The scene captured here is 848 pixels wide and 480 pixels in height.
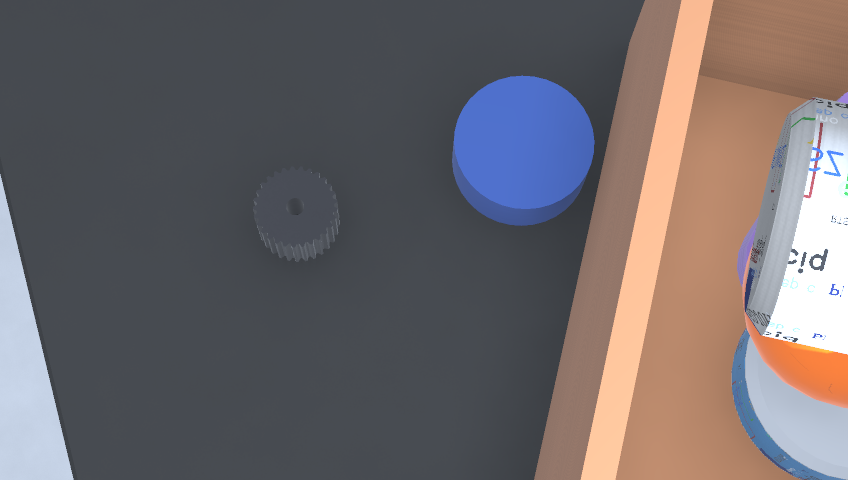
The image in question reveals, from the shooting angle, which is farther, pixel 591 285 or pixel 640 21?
pixel 640 21

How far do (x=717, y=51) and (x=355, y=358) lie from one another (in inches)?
7.83

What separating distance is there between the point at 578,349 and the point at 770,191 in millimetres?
103

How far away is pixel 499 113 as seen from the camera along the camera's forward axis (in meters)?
0.654

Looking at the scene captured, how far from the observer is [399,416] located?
0.646m

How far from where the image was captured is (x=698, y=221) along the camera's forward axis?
0.666 m

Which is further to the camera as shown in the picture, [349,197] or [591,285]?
[349,197]

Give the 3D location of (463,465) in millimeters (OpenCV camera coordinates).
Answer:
(16, 92, 641)

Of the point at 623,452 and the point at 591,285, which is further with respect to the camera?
the point at 623,452

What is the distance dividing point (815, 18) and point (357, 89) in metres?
0.198

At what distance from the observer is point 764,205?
0.494 m

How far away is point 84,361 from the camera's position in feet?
2.132

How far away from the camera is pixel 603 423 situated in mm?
425

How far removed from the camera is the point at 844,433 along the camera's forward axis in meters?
0.608

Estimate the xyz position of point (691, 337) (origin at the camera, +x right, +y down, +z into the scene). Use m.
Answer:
(0.112, 0.041, 0.653)

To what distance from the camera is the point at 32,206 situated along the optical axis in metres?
0.667

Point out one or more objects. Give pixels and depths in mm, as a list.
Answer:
- gear (290, 202): 648 mm

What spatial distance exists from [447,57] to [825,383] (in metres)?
0.240
